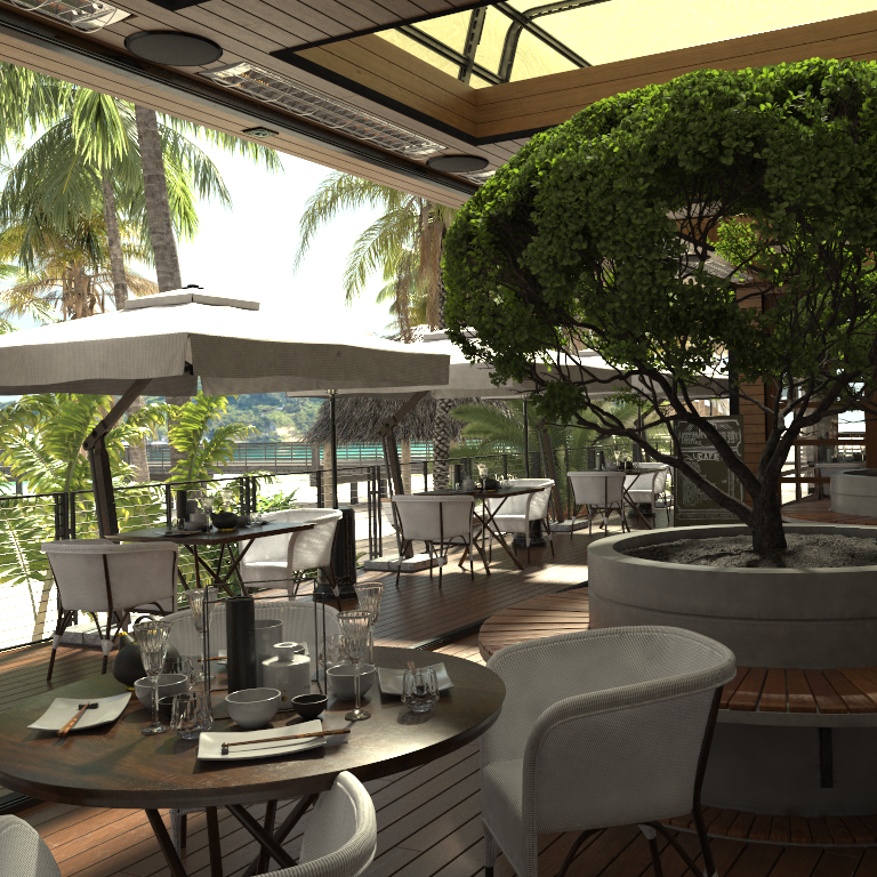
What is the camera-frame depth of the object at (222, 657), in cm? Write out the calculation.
Opposite edges: (210, 660), (308, 649)
Physical span across the view ≈ 27.2 cm
Apparent span = √((308 - 210)² + (660 - 649)²) = 99 px
Focal length ≈ 1010 px
Depth = focal length · physical span / apparent span = 1010 · 27.2 / 99 = 277.5 cm
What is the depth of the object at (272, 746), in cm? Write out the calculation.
Opposite edges: (198, 749), (348, 732)
Physical span across the view ≈ 30.4 cm
Apparent span = √((348 - 198)² + (749 - 732)²) = 151 px
Depth = focal length · physical span / apparent span = 1010 · 30.4 / 151 = 203.3 cm
